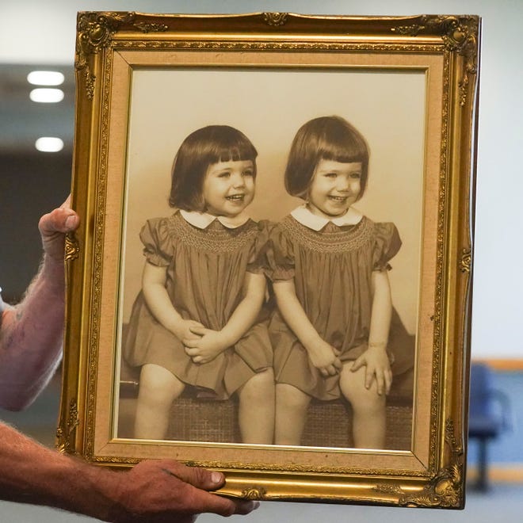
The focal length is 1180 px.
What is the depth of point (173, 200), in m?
1.55
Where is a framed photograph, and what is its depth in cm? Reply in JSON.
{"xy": [275, 250], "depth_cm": 153.9}
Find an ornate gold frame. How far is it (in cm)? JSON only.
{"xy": [437, 250], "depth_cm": 150.7}
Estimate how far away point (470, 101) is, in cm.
150.3
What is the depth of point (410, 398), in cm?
150.5
